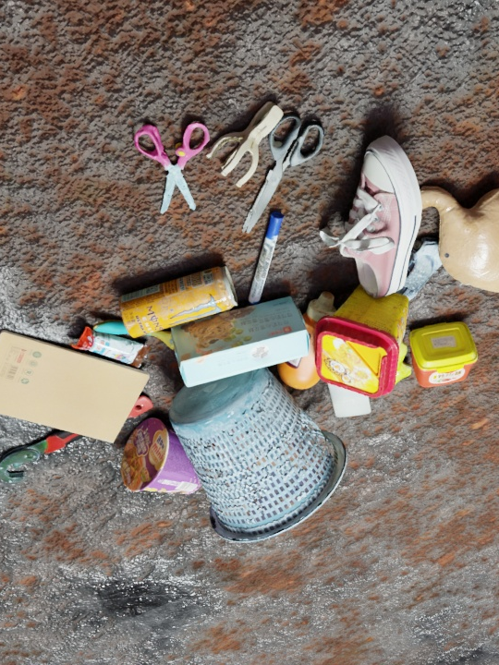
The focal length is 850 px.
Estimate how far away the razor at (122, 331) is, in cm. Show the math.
Opposite edges: (94, 325), (174, 344)
Physical span across the line of sight: about 11.0 cm
Span in pixels = sqrt((174 - 94)^2 + (344 - 325)^2) = 82 px
Distance = focal length * physical span / span in pixels = 850 * 11.0 / 82 = 114.0 cm
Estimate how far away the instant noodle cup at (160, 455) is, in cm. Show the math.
Opposite edges: (120, 472), (195, 472)
Physical span across the line of sight: about 11.4 cm
Span in pixels = 195 - 120 = 75 px
Distance = focal length * physical span / span in pixels = 850 * 11.4 / 75 = 129.2 cm
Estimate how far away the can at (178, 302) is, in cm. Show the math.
Opposite edges: (121, 319), (232, 285)
Physical span across the line of sight: about 15.1 cm
Span in pixels = sqrt((232 - 121)^2 + (319 - 285)^2) = 116 px
Distance = focal length * physical span / span in pixels = 850 * 15.1 / 116 = 110.6 cm
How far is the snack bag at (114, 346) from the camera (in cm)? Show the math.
Opposite edges: (79, 337), (144, 356)
Physical span across the line of sight: about 9.2 cm
Span in pixels = sqrt((144 - 79)^2 + (356 - 337)^2) = 68 px
Distance = focal length * physical span / span in pixels = 850 * 9.2 / 68 = 115.0 cm
